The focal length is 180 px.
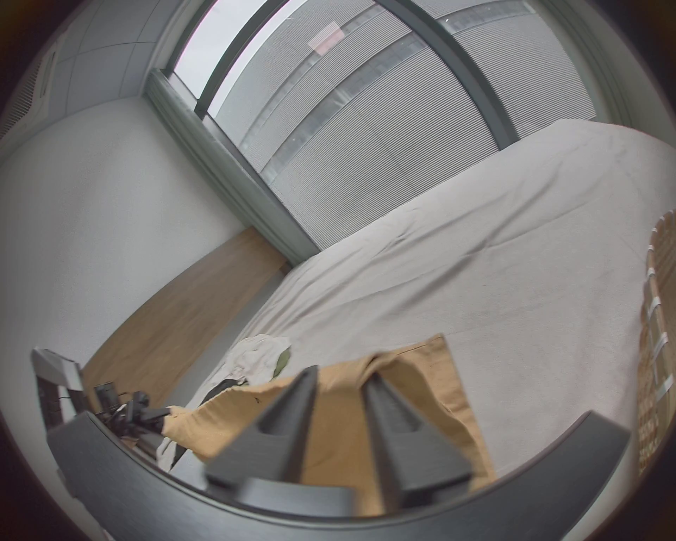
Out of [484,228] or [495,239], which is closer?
[495,239]

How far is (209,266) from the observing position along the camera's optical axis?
96.0 centimetres

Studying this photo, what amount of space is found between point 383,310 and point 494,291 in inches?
7.50

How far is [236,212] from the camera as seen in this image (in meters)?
1.258

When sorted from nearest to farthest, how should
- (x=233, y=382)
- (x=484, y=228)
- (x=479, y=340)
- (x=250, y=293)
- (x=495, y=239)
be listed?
(x=479, y=340) < (x=495, y=239) < (x=484, y=228) < (x=233, y=382) < (x=250, y=293)

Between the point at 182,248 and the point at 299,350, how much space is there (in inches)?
41.68

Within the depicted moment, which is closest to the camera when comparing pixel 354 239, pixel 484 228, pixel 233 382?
pixel 484 228

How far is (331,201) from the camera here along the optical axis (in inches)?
45.11

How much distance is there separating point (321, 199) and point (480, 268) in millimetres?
1088

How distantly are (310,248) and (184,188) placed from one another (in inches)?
41.99

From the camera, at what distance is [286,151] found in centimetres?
105.5

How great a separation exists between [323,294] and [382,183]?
0.761 metres

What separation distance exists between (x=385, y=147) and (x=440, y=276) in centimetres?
89.4

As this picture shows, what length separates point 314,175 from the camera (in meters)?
1.087

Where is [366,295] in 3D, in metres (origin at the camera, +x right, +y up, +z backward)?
(0.066, -0.056, -0.418)

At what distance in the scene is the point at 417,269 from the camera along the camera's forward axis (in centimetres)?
36.1

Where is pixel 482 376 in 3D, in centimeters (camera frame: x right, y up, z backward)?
(14.6, -10.7, -13.8)

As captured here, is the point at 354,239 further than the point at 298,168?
No

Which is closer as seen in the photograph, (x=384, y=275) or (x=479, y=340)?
(x=479, y=340)

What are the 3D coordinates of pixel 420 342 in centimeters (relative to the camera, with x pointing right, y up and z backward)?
(11.4, -9.7, -22.7)

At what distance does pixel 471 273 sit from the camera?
0.824ft

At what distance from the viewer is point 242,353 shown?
0.491 meters

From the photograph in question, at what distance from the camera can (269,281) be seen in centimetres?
126.9
